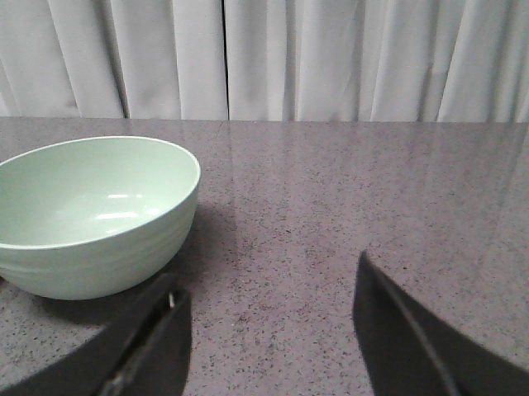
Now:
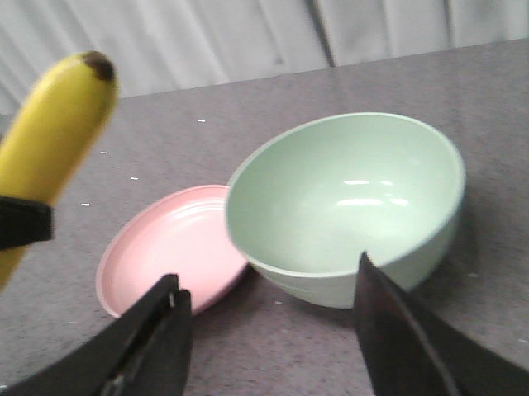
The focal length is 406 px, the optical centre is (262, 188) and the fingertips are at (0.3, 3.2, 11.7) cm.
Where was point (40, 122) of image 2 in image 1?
out of view
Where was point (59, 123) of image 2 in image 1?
out of view
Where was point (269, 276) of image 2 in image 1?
out of view
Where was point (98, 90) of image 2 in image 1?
out of view
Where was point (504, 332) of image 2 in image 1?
[218, 310]
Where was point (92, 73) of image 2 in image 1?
out of view
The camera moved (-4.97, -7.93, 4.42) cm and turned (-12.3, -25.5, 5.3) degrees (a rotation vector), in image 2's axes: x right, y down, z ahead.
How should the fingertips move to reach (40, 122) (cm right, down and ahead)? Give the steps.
Same point in image 1: out of view, so can't triangulate
Estimated depth ≈ 20.6 cm
Right of the camera ≈ -11.1 cm
Down from the camera ≈ -3.3 cm
From the fingertips = (right, down, depth) − fingertips = (-11.1, -3.3, 20.6) − (0.3, 3.2, 11.7) = (-11.4, -6.5, 8.9) cm
Would the fingertips close on that exact spot? no
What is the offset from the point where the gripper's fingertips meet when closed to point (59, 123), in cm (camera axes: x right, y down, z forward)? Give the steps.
Same point in image 1: out of view, so can't triangulate
Estimated depth ≈ 20.7 cm
Right of the camera ≈ -10.2 cm
Down from the camera ≈ -3.3 cm
From the fingertips = (right, down, depth) − fingertips = (-10.2, -3.3, 20.7) − (0.3, 3.2, 11.7) = (-10.5, -6.5, 9.0) cm
Would the fingertips close on that exact spot? no
